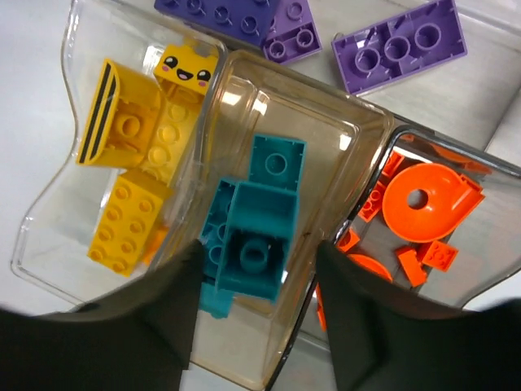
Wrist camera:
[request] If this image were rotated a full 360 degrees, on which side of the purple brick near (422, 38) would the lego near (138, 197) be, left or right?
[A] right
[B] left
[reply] B
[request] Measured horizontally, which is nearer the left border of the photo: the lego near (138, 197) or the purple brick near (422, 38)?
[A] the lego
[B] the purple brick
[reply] A
